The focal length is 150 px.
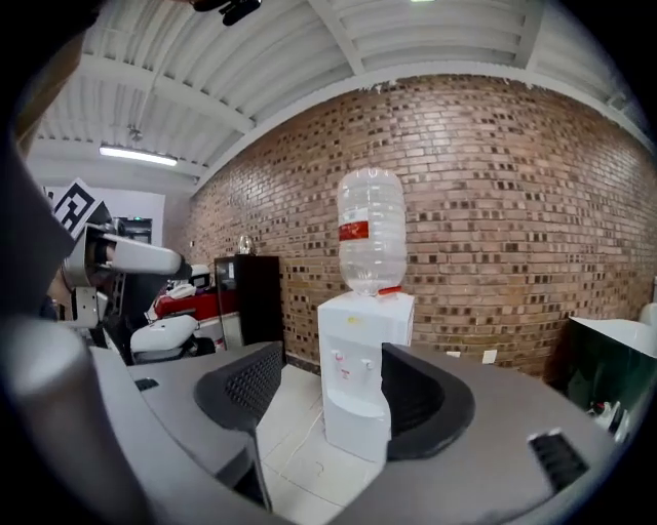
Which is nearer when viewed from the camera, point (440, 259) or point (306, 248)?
point (440, 259)

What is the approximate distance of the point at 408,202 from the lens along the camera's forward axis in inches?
32.65

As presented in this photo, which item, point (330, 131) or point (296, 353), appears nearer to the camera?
point (330, 131)

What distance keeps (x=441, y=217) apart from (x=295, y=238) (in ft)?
3.387

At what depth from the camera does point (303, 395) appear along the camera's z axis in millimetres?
994

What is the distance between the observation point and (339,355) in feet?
1.590

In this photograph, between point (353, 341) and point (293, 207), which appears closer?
point (353, 341)

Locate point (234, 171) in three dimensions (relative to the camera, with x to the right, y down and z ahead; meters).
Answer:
(-1.227, -1.200, 1.635)

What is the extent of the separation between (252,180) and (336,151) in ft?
3.289

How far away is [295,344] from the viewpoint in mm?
1309

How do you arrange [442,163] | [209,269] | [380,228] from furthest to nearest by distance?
[209,269]
[442,163]
[380,228]

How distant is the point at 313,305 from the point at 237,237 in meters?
1.206

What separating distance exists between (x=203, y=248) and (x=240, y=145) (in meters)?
1.693

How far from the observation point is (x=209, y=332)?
1.083 metres

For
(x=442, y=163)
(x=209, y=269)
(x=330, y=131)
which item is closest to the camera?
(x=442, y=163)

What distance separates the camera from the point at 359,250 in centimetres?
48.1

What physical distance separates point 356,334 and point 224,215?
2145 millimetres

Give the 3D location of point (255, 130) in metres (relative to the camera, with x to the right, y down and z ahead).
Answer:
(-0.920, -1.651, 1.441)

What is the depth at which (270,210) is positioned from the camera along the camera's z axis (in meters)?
1.339

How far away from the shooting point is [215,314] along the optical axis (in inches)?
44.43

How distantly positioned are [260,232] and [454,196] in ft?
5.125

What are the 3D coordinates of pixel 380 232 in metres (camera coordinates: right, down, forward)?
(0.152, -0.099, 0.452)

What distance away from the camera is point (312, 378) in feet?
3.808
